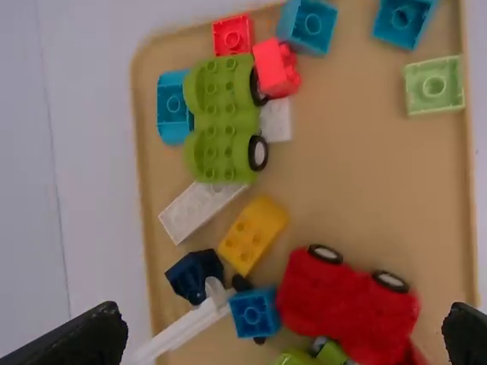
**How far above or below the gripper's pointing line is the green wheeled block at (220, 120) in the wrist camera image, in metres?**
0.016 metres up.

**Camera view: the yellow block at (254, 234) left or right of the gripper?
A. left
B. right**
A. left

**What is the forward (approach-axis) distance from the jaw tips to the green wheeled block at (220, 120)?
A. 0.182 metres
B. 0.100 metres
C. 0.332 metres**
A. 0.182 metres

**Gripper needs to go left or right to reach the white block at (201, 210)?
A. right
B. left**
B. left

**Tell me the gap between the fingertips and the red wheeled block at (346, 304).
A. 0.255 metres
B. 0.452 metres
C. 0.144 metres**
C. 0.144 metres

**How much does the wrist need to advance for the fingertips to be even with the yellow block at (254, 234)?
A. 0.147 metres
B. 0.956 metres
C. 0.274 metres
D. 0.512 metres**
A. 0.147 metres

